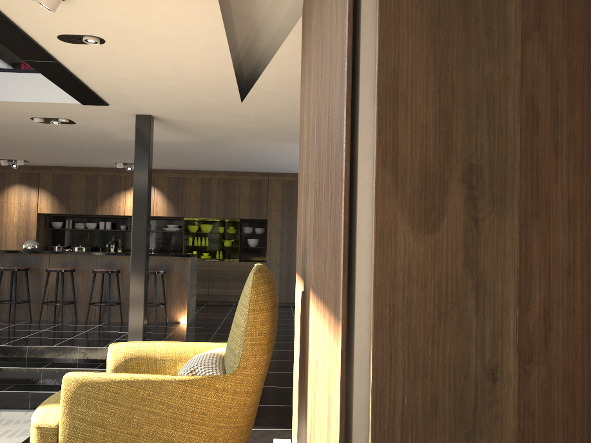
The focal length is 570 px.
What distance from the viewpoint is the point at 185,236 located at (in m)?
11.9

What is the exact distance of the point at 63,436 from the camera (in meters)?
2.18

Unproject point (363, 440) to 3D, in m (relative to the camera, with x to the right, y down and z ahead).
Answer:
(0.14, 0.45, 1.18)

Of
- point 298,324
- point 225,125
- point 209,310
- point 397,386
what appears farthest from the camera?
point 209,310

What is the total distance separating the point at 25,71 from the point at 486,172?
634 cm

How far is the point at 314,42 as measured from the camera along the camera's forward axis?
2271 mm

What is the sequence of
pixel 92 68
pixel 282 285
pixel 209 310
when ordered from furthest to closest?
pixel 282 285 > pixel 209 310 > pixel 92 68

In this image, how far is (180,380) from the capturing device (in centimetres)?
218

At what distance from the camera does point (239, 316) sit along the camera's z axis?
237 centimetres

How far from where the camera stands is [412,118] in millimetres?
1189

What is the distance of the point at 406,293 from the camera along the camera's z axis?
3.85 feet

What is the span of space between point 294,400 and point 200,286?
846cm

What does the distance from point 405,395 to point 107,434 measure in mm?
1438

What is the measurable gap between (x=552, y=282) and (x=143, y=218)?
5.93m

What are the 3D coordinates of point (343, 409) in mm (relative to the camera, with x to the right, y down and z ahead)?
(98, 387, 1172)

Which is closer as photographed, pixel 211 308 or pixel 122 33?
pixel 122 33

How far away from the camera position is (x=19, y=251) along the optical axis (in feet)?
27.5

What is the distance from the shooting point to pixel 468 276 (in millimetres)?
1179

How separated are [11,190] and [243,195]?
15.2 feet

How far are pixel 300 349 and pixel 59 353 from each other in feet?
15.1

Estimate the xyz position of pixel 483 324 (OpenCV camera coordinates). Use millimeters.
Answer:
(386, 212, 1176)

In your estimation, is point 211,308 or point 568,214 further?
point 211,308

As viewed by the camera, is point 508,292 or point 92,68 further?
point 92,68
